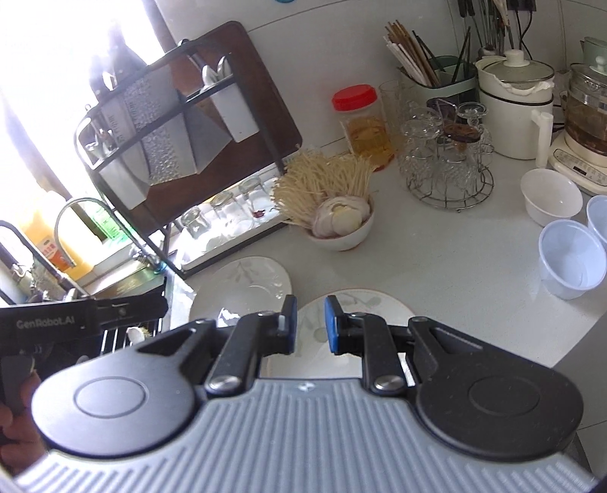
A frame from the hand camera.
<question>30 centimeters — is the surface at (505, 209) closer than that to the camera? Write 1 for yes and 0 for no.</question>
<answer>0</answer>
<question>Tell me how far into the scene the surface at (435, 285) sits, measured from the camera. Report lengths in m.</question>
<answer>0.356 meters</answer>
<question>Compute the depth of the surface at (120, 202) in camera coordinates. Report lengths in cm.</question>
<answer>41.4 centimeters</answer>
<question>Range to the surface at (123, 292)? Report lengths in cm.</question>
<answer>59.9 centimeters</answer>
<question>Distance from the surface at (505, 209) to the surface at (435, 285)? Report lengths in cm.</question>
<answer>19.8 centimeters</answer>
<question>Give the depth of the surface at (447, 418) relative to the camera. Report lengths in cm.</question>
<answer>4.0 centimeters</answer>
